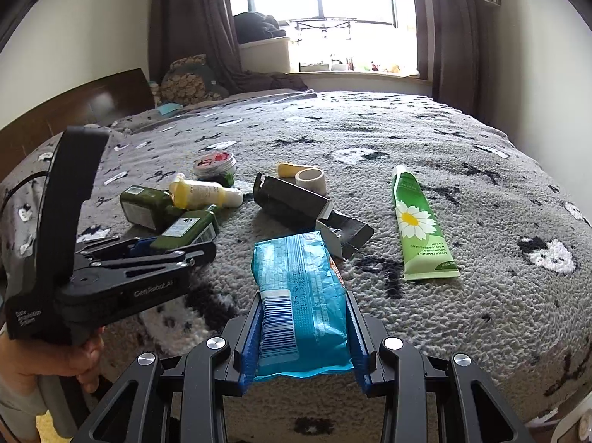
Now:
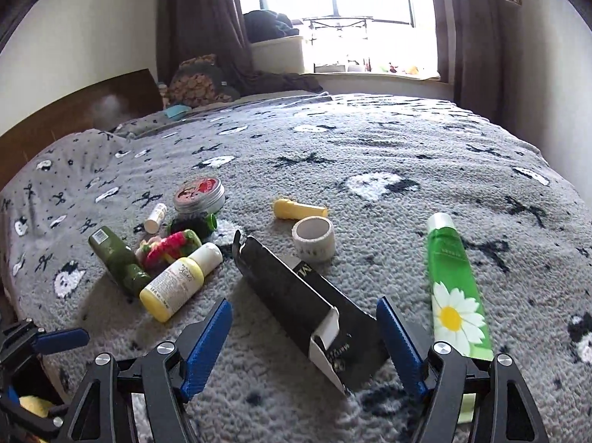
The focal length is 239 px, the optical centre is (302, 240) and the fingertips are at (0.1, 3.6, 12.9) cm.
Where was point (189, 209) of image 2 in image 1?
[207, 173]
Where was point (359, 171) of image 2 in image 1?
[341, 147]
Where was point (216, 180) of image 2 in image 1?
[228, 153]
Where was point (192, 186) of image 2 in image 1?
[208, 158]
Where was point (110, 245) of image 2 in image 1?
[149, 192]
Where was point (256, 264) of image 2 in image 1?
[274, 191]
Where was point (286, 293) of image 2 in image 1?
[297, 200]
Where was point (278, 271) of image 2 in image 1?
[291, 190]
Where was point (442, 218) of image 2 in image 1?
[402, 168]
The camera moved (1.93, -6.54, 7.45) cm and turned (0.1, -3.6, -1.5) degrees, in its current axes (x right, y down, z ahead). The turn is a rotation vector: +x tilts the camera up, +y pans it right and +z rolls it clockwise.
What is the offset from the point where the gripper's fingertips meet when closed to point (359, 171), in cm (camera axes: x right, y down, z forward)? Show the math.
In image 1: (341, 147)
Lens distortion: too large to triangulate
Estimated depth ~ 31.5 cm
Right of the camera ~ 7.9 cm
Down from the camera ~ -9.7 cm
Offset = (right, down, depth) - fingertips = (7.9, -9.7, 31.5) - (0.1, 3.6, 12.9) = (7.8, -13.3, 18.6) cm
Between the fingers? no
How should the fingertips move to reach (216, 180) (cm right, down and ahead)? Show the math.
In image 1: (228, 153)
Lens distortion: small
Without the rotation = (228, 153) rotated by (-0.1, 3.6, 1.5) degrees = (246, 153)
Disparity in x = 246 - 216 = 30 px
Pixels from centre = 246 - 302 = -56 px
Depth = (focal length * move right - pixels from centre * move ahead) / disparity = (239 * 1.93 - (-56) * 7.45) / 30 = (461.27 - (-417.2)) / 30 = 878.47 / 30 = 29.3 cm
Right of the camera ~ -11.3 cm
Down from the camera ~ -7.9 cm
Offset = (right, down, depth) - fingertips = (-11.3, -7.9, 29.3) - (0.1, 3.6, 12.9) = (-11.4, -11.5, 16.4) cm
Between the fingers? no
